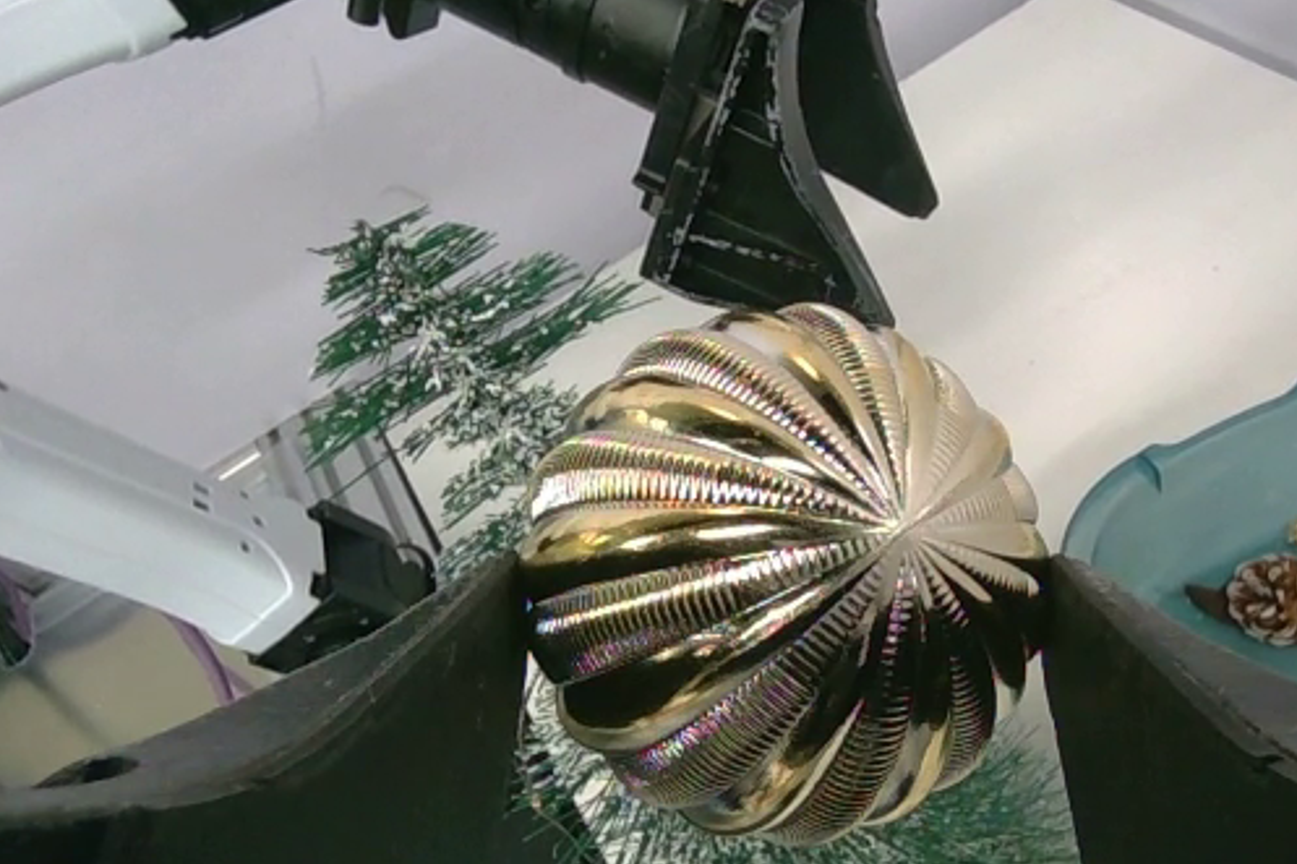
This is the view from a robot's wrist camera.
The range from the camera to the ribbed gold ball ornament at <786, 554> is 12 cm.
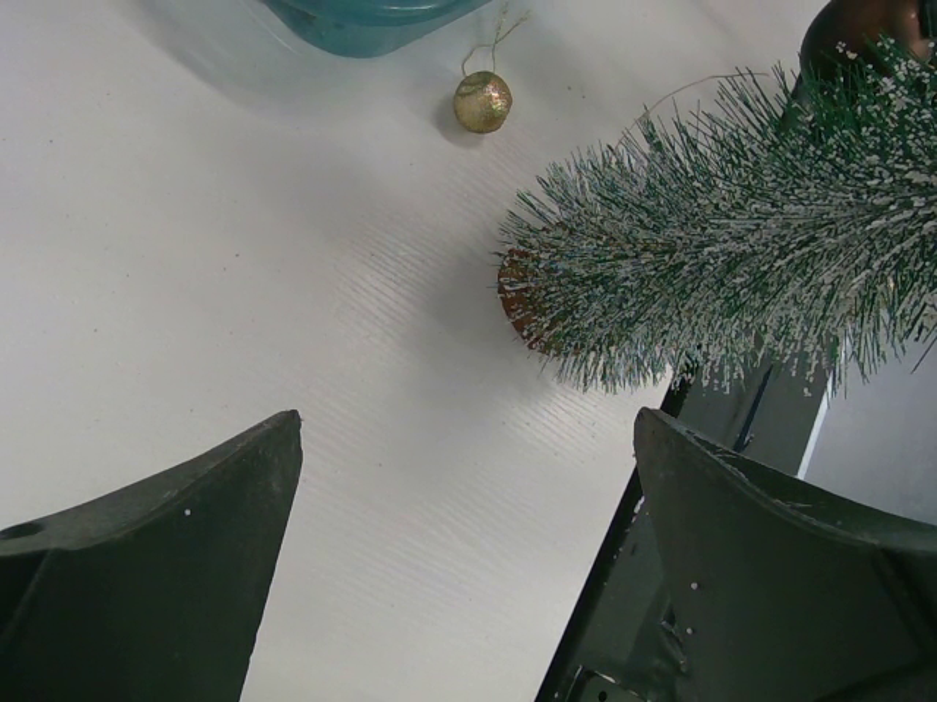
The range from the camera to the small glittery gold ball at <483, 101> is 35 cm.
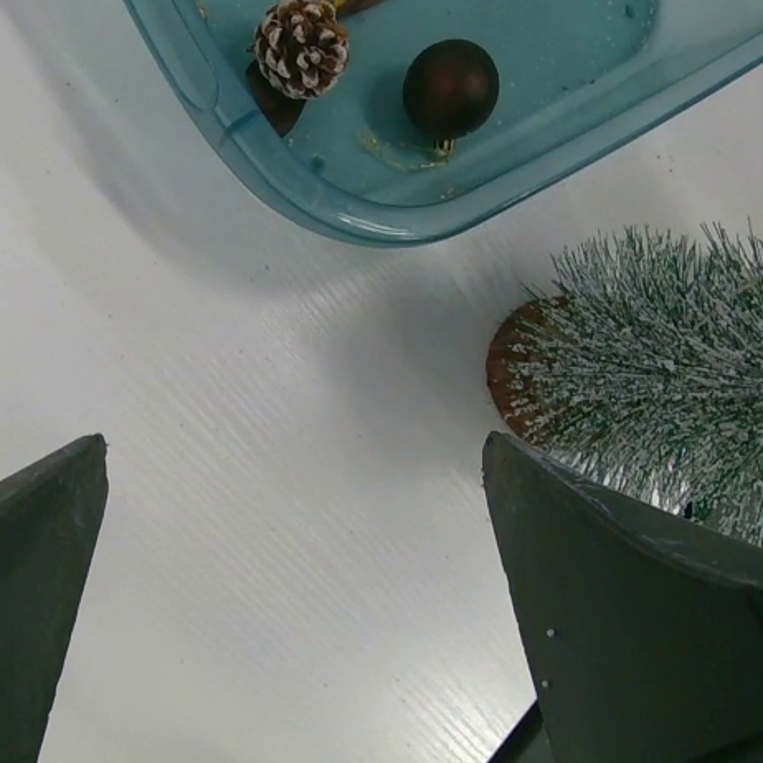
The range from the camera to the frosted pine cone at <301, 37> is 29 cm.
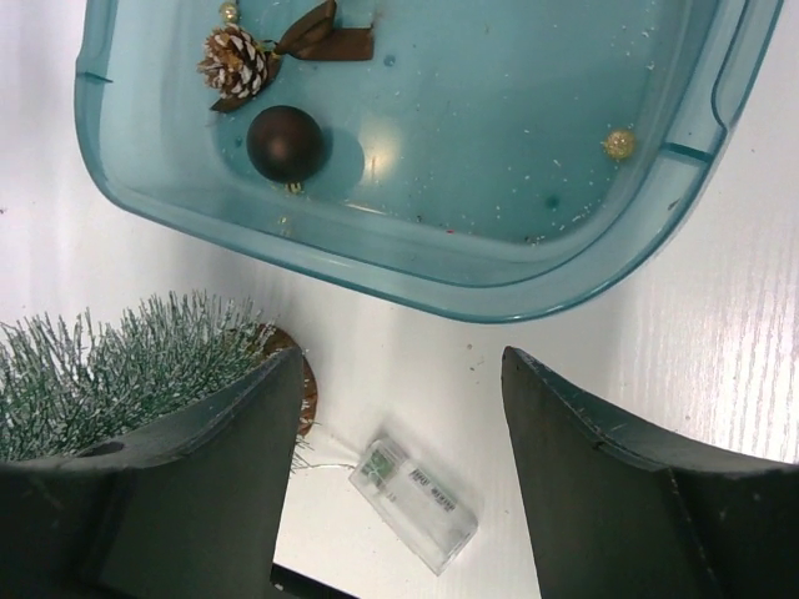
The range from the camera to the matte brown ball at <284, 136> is 28 cm.
